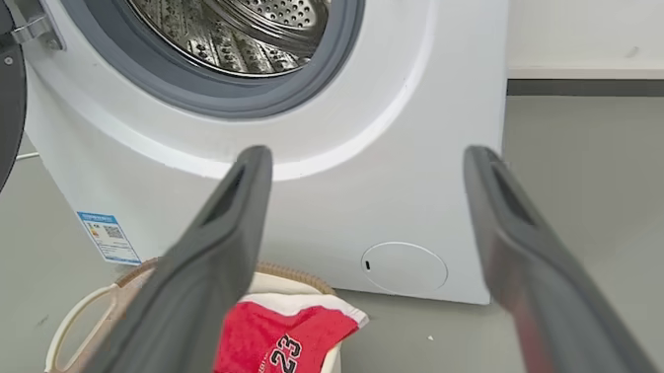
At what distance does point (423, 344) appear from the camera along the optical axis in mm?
674

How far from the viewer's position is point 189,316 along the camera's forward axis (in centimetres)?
7.8

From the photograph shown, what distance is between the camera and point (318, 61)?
49.0 centimetres

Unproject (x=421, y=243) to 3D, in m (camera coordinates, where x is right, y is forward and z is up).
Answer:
(0.110, 0.610, -0.070)

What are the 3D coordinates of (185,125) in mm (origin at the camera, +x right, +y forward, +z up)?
(-178, 597, 75)

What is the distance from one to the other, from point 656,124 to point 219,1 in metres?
0.886

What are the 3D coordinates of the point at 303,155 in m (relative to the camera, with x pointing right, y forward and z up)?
(-0.035, 0.576, 0.037)

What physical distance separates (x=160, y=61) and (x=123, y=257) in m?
0.361

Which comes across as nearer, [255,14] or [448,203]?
[448,203]

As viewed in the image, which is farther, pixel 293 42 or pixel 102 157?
pixel 293 42

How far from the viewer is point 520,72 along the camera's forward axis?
1.018 meters

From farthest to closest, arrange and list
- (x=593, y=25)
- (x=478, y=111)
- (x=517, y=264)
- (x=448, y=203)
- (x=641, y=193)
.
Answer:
(x=593, y=25) > (x=641, y=193) > (x=448, y=203) > (x=478, y=111) > (x=517, y=264)

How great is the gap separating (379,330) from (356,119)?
1.054 ft

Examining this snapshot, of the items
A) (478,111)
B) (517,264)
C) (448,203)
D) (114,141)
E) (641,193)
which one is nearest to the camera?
(517,264)

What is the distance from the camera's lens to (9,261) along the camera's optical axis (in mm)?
923

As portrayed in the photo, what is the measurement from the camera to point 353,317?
520mm

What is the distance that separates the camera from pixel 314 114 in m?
0.538

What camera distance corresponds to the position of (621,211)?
2.573 ft

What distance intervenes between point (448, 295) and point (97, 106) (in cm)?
51.6

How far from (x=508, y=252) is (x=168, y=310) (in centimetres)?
5.6

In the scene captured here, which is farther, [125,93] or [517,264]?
[125,93]

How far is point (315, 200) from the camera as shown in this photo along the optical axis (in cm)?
60.3

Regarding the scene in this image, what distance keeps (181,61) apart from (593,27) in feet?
2.640
